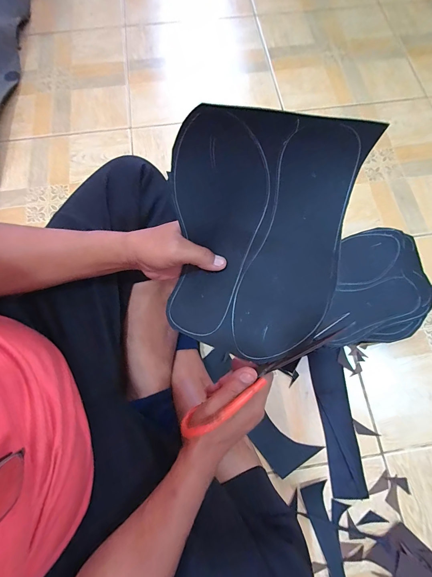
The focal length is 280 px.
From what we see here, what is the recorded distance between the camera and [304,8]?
84.8 cm

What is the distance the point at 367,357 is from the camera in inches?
21.22

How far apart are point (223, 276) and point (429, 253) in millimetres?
528

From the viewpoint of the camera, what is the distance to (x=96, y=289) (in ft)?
1.33

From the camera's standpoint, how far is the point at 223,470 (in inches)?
14.61

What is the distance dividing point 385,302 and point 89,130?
80.2cm

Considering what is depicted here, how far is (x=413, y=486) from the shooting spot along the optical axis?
47.1cm

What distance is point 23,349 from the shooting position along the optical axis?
11.81 inches

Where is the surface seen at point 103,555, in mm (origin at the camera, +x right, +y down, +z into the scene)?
(-117, 277, 288)

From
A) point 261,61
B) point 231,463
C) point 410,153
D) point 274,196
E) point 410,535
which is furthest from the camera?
point 261,61

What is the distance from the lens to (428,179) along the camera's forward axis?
66.5 cm

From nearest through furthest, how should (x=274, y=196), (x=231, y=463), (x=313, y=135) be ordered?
(x=313, y=135) → (x=274, y=196) → (x=231, y=463)

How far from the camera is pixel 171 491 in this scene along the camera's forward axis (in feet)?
0.96

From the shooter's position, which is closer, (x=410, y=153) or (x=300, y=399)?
(x=300, y=399)

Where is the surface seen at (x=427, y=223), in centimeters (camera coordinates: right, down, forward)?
(48.0, -14.8, 63.0)

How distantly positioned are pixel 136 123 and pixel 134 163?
405 mm

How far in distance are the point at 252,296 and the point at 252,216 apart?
3.56 inches

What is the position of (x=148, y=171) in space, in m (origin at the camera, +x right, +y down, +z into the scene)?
(-0.102, -0.176, 0.416)

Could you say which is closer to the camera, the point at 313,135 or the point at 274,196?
the point at 313,135

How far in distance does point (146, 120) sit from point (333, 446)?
2.812 ft

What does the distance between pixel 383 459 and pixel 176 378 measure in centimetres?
38.9

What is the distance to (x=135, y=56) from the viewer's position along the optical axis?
30.53 inches

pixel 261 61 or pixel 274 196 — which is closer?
pixel 274 196
